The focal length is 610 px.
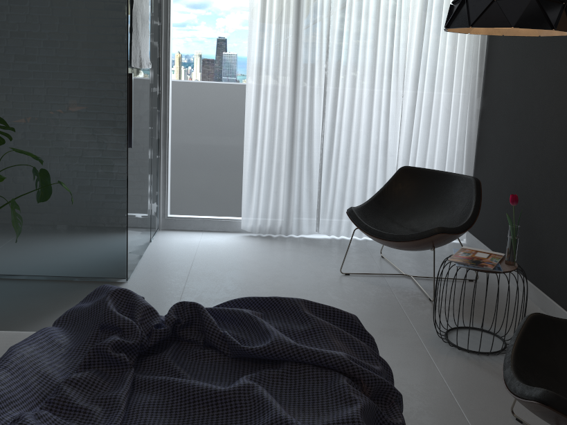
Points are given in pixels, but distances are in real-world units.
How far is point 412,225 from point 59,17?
2581 mm

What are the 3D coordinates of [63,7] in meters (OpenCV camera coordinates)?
(-1.24, -1.16, 3.41)

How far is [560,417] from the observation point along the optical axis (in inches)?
70.7

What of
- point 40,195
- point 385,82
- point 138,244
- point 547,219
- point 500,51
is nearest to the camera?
point 40,195

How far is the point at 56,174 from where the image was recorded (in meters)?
3.63

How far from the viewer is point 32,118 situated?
3.55 m

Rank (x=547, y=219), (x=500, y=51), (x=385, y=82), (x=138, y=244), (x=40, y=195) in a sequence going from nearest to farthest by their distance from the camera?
(x=40, y=195)
(x=547, y=219)
(x=138, y=244)
(x=500, y=51)
(x=385, y=82)

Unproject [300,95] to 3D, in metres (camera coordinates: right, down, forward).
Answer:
(0.13, -0.91, 4.72)

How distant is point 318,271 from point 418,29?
2025 millimetres

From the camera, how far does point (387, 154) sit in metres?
4.81

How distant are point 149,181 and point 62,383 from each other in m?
3.00

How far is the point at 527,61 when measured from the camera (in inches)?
155

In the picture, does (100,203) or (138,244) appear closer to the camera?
(100,203)

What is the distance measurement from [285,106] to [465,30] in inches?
73.9

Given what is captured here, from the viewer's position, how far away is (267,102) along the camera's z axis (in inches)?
185

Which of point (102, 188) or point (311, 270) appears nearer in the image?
point (102, 188)

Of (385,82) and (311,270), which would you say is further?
(385,82)

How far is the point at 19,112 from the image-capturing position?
3.54m

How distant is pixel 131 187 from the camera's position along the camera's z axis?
3791 mm

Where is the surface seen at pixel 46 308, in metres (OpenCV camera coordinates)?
(-1.29, 0.52, 3.37)

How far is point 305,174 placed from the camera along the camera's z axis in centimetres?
485

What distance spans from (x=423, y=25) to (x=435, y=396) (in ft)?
9.56

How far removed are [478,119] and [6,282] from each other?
3565 mm
